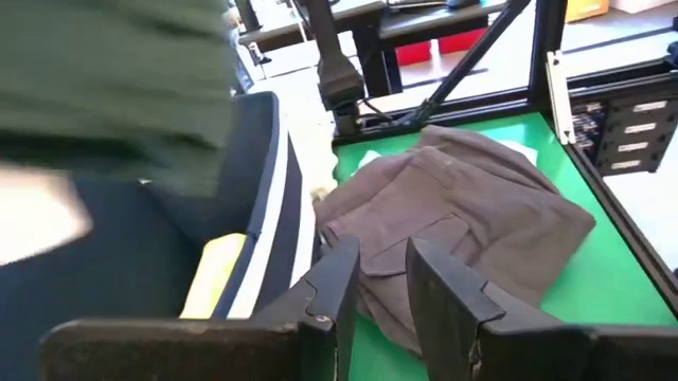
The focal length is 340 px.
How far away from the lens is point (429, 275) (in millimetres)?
80

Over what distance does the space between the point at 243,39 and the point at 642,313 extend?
1149 mm

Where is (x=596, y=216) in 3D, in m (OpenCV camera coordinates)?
(0.331, 0.029, 0.441)

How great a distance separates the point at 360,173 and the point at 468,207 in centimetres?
16.7

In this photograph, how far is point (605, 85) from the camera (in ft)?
2.009

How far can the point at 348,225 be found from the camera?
0.446m

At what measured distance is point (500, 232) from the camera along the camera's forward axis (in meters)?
0.387

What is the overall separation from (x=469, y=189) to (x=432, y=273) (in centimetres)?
38.6

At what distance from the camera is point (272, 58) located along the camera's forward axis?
113.3 cm

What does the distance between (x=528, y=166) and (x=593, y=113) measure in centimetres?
31.3

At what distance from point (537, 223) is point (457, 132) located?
0.194 m

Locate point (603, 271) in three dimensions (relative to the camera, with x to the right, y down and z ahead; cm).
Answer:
(29.9, 8.8, 38.7)

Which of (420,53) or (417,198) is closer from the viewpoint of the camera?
(417,198)

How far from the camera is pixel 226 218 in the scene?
451 mm

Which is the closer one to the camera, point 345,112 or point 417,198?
point 417,198

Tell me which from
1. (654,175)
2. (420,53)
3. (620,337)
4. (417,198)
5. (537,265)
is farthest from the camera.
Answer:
(420,53)

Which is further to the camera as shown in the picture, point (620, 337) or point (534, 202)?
point (534, 202)

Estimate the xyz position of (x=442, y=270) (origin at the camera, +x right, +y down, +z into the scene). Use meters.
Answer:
(0.023, 0.018, 0.079)

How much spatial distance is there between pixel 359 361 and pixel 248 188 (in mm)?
238

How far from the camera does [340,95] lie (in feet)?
2.011

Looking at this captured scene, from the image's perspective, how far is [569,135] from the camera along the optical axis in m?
0.554

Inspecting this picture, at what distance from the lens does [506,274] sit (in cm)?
36.1

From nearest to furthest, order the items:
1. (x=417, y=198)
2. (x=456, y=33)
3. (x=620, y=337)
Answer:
(x=620, y=337)
(x=417, y=198)
(x=456, y=33)
